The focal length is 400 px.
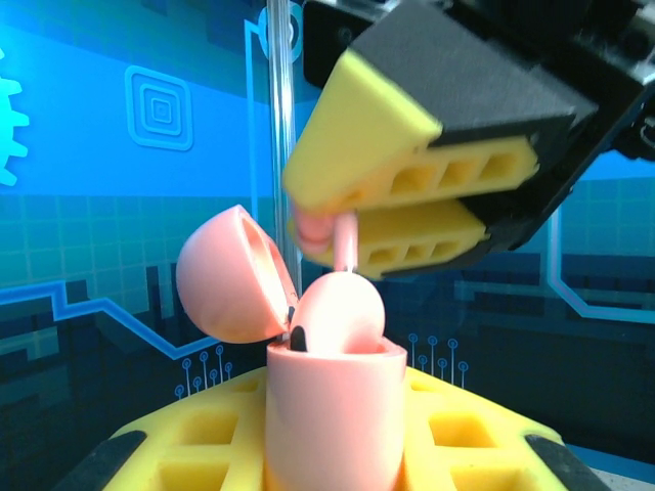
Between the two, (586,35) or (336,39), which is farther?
(336,39)

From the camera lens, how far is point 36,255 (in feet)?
1.554

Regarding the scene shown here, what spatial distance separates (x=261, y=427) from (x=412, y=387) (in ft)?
0.101

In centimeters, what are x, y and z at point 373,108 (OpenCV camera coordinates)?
(1.0, -3.1, 9.1)

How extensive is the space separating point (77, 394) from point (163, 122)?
40.7cm

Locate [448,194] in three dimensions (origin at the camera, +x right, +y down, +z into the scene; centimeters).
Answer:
(3.2, -1.3, 10.4)

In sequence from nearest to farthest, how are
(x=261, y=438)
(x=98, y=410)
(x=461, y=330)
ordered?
(x=261, y=438), (x=98, y=410), (x=461, y=330)

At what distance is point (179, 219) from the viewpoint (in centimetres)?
64.7

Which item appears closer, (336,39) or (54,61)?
(336,39)

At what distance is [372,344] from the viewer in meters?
0.065

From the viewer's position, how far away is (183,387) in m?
0.655

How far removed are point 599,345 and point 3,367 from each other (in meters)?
0.785

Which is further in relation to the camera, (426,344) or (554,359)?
(426,344)

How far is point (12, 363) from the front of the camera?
45.4cm

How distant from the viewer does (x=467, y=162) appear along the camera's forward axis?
9.5 centimetres

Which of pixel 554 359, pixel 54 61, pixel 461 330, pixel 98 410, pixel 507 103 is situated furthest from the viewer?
pixel 461 330

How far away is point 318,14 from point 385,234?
0.104 meters

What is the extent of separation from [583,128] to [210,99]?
69.0 centimetres

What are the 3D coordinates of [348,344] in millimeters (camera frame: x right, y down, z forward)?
(3, 15, 62)

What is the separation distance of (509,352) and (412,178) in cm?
65.2

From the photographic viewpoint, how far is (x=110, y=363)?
1.807 ft

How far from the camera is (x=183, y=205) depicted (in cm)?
65.5

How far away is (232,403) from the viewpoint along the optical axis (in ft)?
0.230
